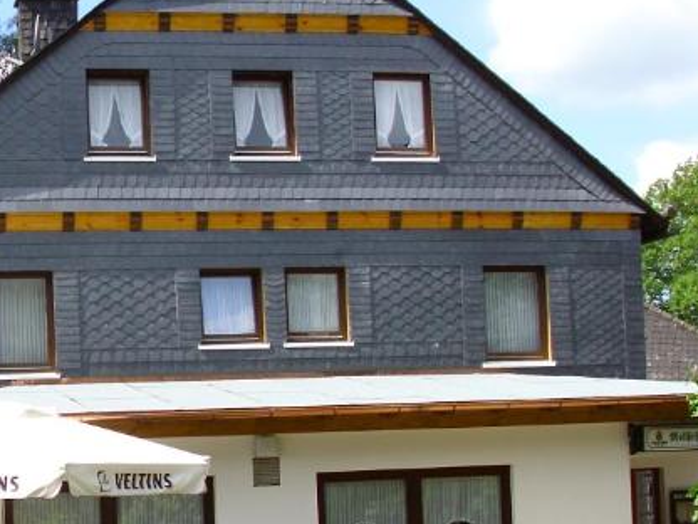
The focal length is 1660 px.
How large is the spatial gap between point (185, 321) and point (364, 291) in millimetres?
2631

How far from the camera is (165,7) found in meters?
22.8

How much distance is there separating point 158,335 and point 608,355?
679 centimetres

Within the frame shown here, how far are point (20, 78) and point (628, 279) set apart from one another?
30.5 ft

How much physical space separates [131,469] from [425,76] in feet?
39.4

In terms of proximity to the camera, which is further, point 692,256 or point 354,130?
point 692,256

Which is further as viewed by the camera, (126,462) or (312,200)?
(312,200)

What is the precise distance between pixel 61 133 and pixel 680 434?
880 cm

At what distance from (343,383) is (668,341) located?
18.2 m

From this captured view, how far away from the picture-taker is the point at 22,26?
26.7 m

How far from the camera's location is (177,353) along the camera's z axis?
2205 centimetres

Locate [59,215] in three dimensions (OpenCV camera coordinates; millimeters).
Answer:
(-3807, -623, 21690)

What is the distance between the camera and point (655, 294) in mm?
75797

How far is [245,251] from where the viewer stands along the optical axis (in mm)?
22641

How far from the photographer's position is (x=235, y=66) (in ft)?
75.7

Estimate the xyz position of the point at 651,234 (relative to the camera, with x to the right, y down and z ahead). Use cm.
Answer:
(452, -39, 2577)

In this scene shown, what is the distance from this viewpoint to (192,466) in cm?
1373

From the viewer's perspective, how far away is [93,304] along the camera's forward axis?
2171 cm

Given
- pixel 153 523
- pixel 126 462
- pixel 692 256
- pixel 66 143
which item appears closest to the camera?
pixel 126 462

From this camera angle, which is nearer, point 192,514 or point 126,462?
point 126,462

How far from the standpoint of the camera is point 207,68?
75.2 ft

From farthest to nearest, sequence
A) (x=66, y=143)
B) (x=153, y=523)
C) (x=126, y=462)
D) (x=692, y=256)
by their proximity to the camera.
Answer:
(x=692, y=256)
(x=66, y=143)
(x=153, y=523)
(x=126, y=462)

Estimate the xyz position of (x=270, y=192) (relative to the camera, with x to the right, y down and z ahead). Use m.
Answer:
(-1.07, -0.95, 22.79)
